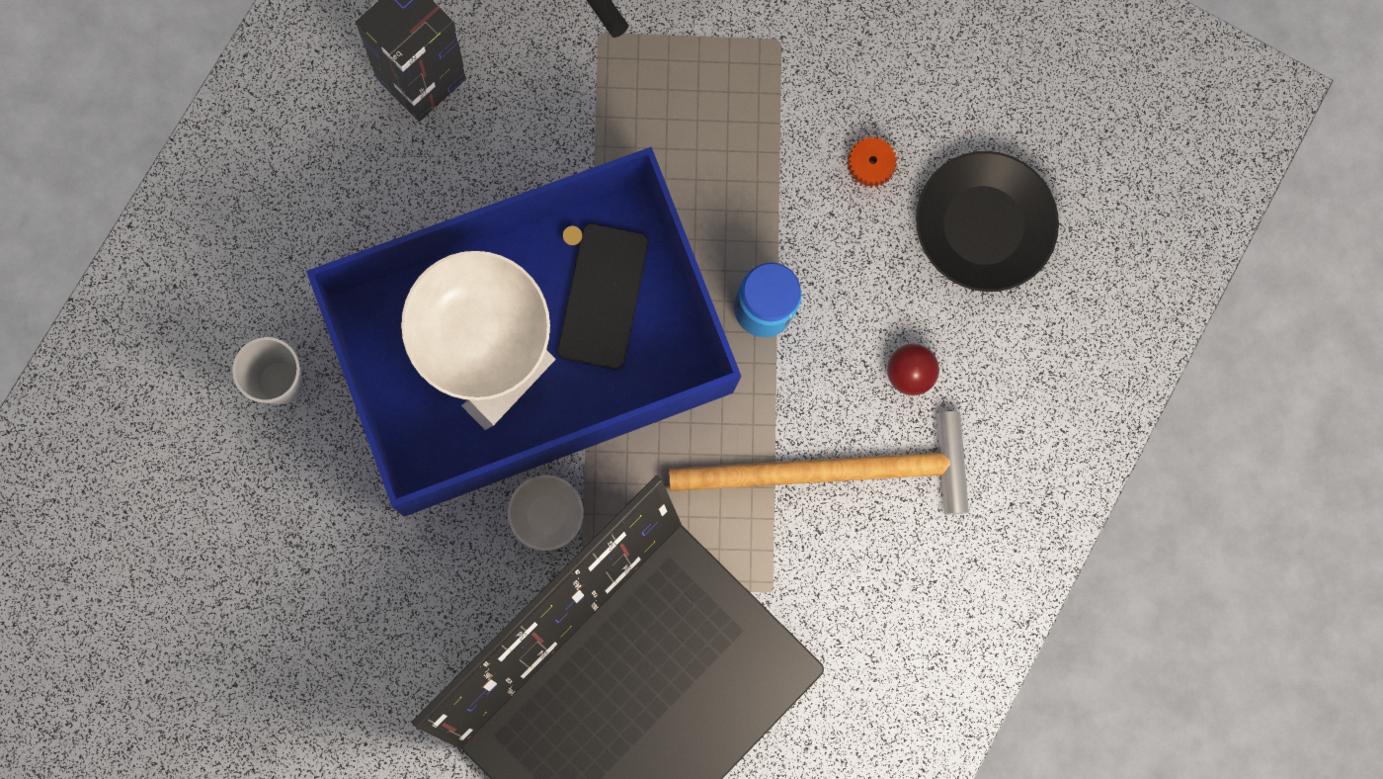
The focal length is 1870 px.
> how far is it the spot at (436, 36) to the jar seen at (768, 300)
0.44 m
> How far does the camera sit from the box seen at (413, 51)?
1.89 m
> What is the distance between the camera and the jar seen at (768, 300)?
1.96 m
> What's the camera's distance to the spot at (436, 36)?
1.89 m
> What's the z-distance of the bowl seen at (475, 325) from the camera?
1.95 m
> Which of the spot at (4, 152) and the spot at (597, 136) is at the front, depth-wise?
The spot at (597, 136)
